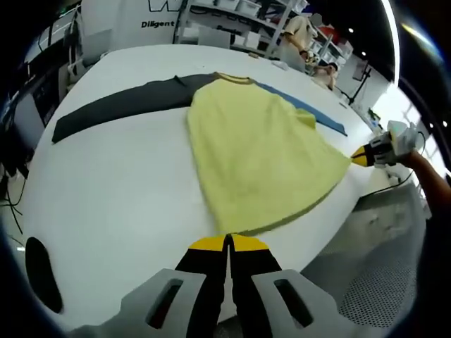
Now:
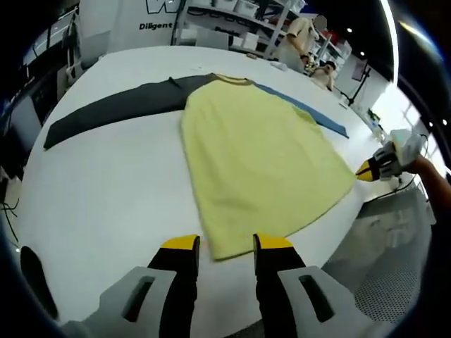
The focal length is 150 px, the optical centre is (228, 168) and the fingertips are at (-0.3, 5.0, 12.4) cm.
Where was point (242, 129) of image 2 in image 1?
[245, 125]
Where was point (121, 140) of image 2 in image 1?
[130, 134]
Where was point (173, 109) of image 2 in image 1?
[179, 106]
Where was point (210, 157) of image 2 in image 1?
[215, 151]
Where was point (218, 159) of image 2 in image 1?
[222, 153]
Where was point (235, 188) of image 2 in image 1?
[238, 180]
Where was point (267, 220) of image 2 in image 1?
[267, 208]
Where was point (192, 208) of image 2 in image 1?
[198, 201]
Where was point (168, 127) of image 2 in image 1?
[174, 123]
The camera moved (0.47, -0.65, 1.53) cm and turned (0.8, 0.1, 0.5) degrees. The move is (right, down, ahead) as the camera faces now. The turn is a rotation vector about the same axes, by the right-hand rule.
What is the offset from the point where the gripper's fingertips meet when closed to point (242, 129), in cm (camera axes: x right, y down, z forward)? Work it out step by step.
Same point in image 1: (245, 125)
Lens distortion: small
Corrected for the turn = (245, 125) rotated by (-0.8, -0.1, -0.5) degrees = (244, 127)
Shift in x = 244 - 242 = 2 px, too small to triangulate
Estimated depth ≈ 25.2 cm
Right of the camera ≈ 2.3 cm
Down from the camera ≈ -6.8 cm
Offset = (right, down, depth) - fingertips = (2.3, -6.8, 25.2) - (-0.3, 5.0, 12.4) = (2.6, -11.8, 12.8) cm
Would the fingertips close on that exact spot? no
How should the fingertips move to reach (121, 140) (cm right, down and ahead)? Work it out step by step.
Same point in image 1: (130, 134)
Lens distortion: too large to triangulate
Estimated depth ≈ 17.2 cm
Right of the camera ≈ -15.4 cm
Down from the camera ≈ -4.1 cm
Offset = (right, down, depth) - fingertips = (-15.4, -4.1, 17.2) - (-0.3, 5.0, 12.4) = (-15.1, -9.1, 4.8) cm
Would the fingertips close on that exact spot? no
